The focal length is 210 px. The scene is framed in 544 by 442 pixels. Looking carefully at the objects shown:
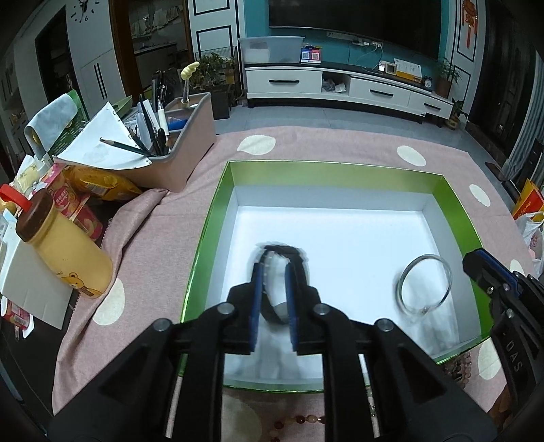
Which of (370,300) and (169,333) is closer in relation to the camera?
(169,333)

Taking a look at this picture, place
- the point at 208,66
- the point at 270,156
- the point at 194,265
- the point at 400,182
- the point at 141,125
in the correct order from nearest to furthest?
1. the point at 194,265
2. the point at 400,182
3. the point at 141,125
4. the point at 270,156
5. the point at 208,66

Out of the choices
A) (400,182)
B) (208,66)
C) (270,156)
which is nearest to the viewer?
(400,182)

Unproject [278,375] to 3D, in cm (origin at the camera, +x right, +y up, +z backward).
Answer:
(0.6, -13.8, -14.2)

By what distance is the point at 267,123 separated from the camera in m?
1.392

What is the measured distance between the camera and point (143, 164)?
0.779ft

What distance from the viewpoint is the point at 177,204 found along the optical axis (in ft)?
0.919

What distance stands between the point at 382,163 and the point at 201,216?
0.316 m

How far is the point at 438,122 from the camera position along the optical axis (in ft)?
4.951

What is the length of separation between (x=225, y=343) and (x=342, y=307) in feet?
0.500

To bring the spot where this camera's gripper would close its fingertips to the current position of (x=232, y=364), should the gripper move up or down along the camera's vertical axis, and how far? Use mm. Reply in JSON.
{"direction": "down", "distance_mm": 97}

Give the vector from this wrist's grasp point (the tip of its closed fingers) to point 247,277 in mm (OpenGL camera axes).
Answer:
(-25, -28, -76)

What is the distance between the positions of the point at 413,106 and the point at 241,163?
201.7cm

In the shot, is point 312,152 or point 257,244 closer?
point 257,244

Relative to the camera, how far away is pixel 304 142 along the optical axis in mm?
369

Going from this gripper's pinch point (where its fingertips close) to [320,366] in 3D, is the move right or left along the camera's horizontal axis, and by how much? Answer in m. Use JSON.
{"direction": "right", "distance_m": 0.043}

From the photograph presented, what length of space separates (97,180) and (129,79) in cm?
238.5

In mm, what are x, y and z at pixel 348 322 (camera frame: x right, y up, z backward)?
(29, -40, -68)

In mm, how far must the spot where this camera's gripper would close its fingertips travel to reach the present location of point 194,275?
55

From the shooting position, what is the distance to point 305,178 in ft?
0.747

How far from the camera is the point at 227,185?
0.711ft

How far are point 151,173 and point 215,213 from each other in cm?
16.4

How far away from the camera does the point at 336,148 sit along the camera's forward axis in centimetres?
35.9

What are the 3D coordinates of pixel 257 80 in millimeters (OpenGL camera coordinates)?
(-109, 1053, -1386)

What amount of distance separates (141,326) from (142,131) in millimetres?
273

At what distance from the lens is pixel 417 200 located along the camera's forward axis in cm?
23.7
